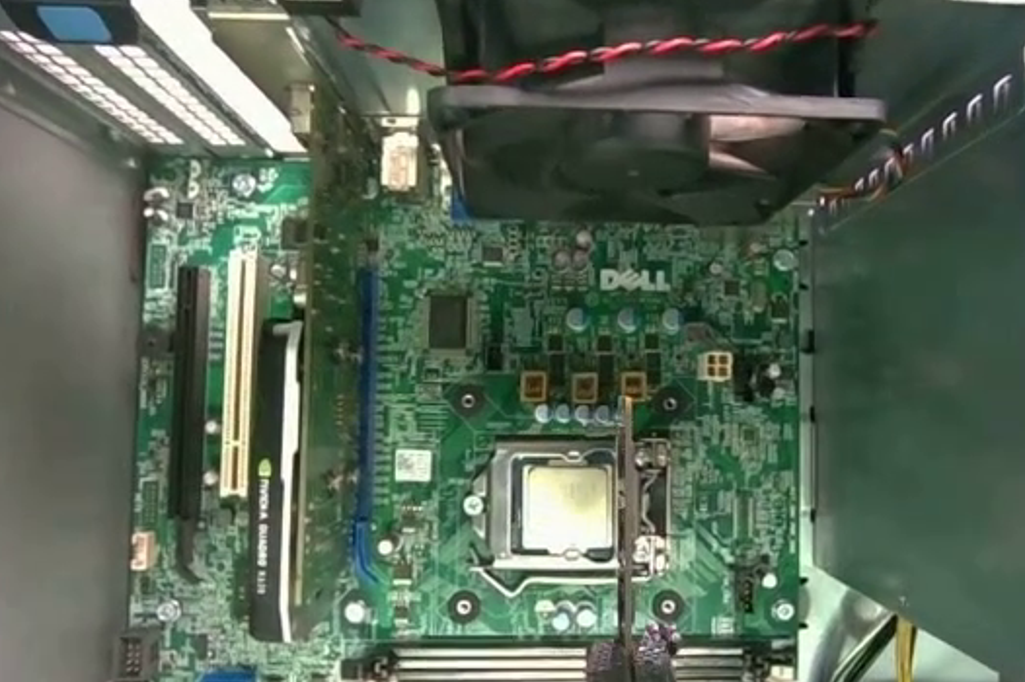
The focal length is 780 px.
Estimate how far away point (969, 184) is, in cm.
19.3
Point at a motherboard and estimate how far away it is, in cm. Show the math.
Pixel: (394, 386)
Opposite edges: (137, 449), (795, 501)
Apparent span = √((795 - 137)² + (501 - 449)²) = 660 px
Actual span ≈ 24.3 cm
Distance = focal length × actual span / apparent span = 780 × 24.3 / 660 = 28.7 cm
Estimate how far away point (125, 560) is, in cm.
27.5
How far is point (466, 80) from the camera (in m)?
0.15
